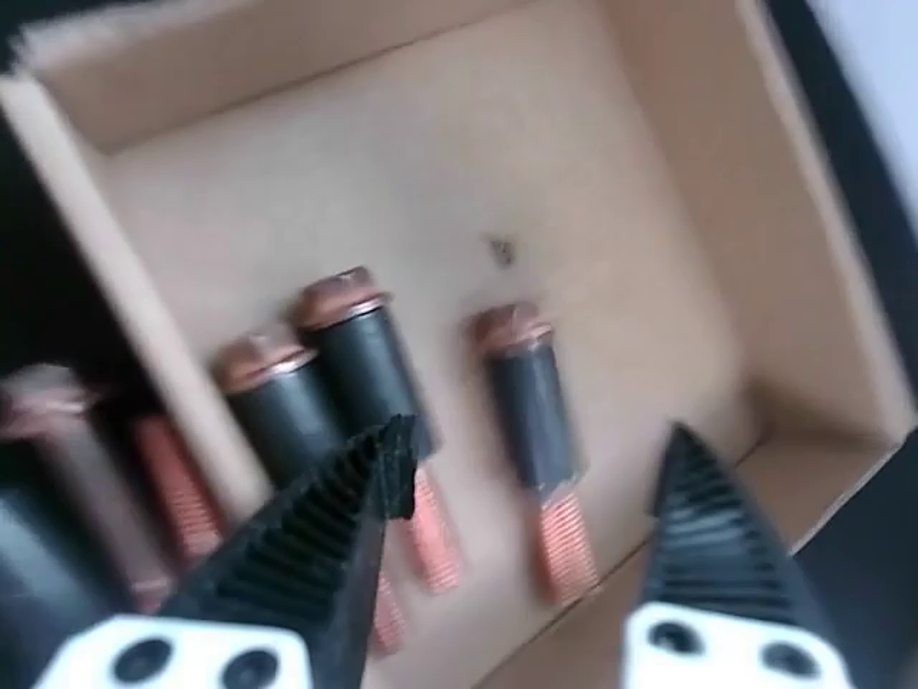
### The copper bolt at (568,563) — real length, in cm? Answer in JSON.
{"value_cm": 2.9}

